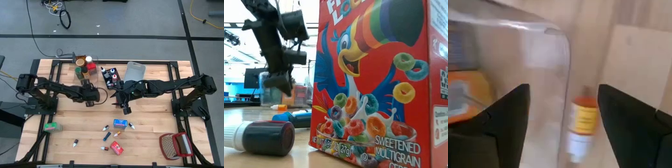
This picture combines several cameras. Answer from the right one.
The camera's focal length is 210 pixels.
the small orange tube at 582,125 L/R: right
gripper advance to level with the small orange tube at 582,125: 3 cm
